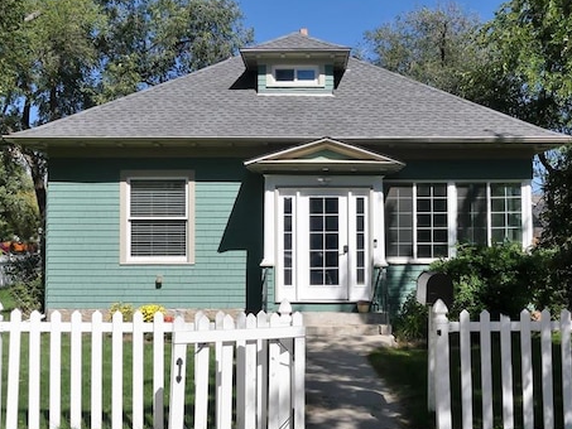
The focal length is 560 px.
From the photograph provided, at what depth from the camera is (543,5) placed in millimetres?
20734

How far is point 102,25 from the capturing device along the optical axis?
24.5 metres

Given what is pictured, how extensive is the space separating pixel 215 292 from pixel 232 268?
2.02ft

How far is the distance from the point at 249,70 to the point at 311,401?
32.5 feet

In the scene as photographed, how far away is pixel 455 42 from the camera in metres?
32.3

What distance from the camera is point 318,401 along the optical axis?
599 centimetres

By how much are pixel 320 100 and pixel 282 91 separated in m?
0.94

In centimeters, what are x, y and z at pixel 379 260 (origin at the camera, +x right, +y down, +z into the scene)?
(182, 90, 1079)

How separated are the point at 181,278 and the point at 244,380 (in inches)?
278

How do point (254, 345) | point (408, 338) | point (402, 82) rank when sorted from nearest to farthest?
1. point (254, 345)
2. point (408, 338)
3. point (402, 82)

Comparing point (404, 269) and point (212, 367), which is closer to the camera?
point (212, 367)

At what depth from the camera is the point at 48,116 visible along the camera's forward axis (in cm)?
2615

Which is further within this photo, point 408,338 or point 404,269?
point 404,269

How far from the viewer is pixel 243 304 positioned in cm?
1150

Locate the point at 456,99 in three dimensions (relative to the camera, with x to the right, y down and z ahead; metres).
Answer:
(4.00, -2.71, 13.00)

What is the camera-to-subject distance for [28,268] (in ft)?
42.9

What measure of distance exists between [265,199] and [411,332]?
3.74 m

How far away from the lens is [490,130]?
1130 cm

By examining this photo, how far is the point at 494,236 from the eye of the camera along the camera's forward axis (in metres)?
11.6

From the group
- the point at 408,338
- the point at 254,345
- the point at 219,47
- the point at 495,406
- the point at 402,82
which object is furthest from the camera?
the point at 219,47

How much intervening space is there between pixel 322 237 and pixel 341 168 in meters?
1.41

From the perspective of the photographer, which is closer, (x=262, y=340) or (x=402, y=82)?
(x=262, y=340)

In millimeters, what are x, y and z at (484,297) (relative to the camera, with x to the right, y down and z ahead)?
(3306, 1379, 9182)
